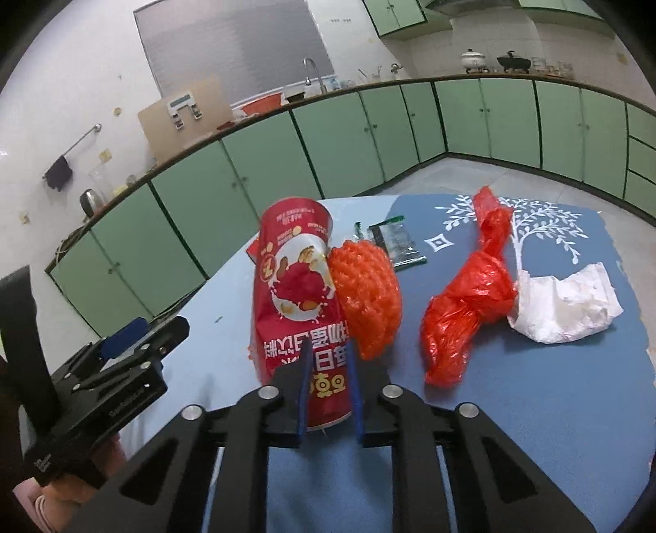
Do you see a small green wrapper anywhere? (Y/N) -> Y
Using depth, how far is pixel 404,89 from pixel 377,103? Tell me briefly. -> About 36.0 cm apart.
